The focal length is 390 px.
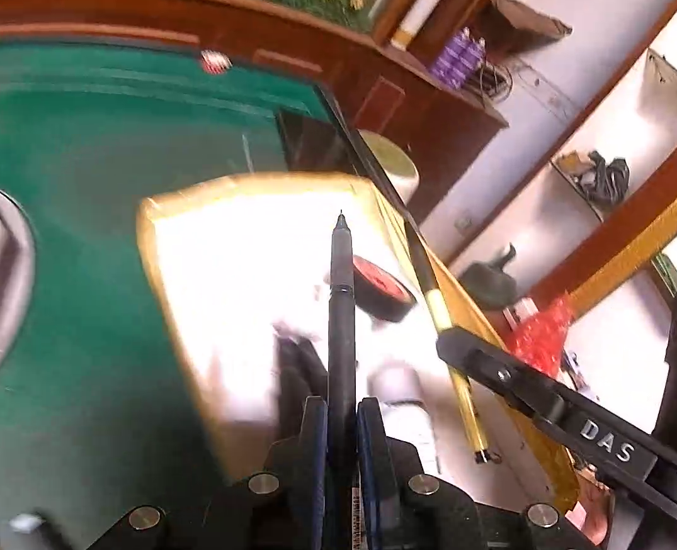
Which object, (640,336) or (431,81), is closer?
(640,336)

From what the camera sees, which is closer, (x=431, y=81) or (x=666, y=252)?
(x=666, y=252)

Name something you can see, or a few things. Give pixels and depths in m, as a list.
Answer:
- green felt table (79, 156): 0.257 m
- black pen (342, 351): 0.131 m
- yellow tray (155, 238): 0.207 m

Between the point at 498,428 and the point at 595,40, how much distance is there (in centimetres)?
152.3

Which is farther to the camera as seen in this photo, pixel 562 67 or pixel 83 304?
pixel 562 67

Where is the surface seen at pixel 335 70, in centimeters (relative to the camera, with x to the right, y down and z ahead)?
(-1.0, -70.1, 119.3)

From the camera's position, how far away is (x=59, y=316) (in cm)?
17.8

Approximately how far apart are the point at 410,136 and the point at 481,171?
0.381 metres

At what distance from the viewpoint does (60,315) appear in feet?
0.587

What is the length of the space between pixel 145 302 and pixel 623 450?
9.48 inches

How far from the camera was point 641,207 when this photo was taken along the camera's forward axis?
2.725 ft

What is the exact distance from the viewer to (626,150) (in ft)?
3.013

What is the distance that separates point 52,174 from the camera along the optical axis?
0.233 metres

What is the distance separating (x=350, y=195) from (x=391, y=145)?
1011 mm

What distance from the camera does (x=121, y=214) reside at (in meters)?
0.244

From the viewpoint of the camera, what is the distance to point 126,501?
0.456 ft

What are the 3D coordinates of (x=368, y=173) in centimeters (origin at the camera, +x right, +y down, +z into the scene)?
(3.4, -11.4, 42.1)

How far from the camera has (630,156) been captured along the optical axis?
91.1 cm
